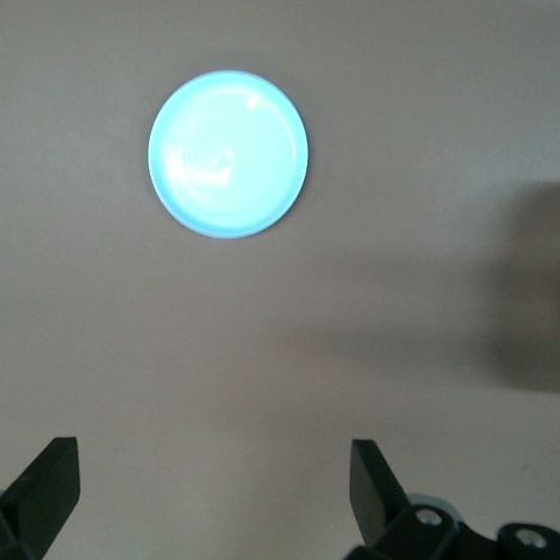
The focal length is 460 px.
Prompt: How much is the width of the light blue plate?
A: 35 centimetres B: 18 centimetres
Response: B

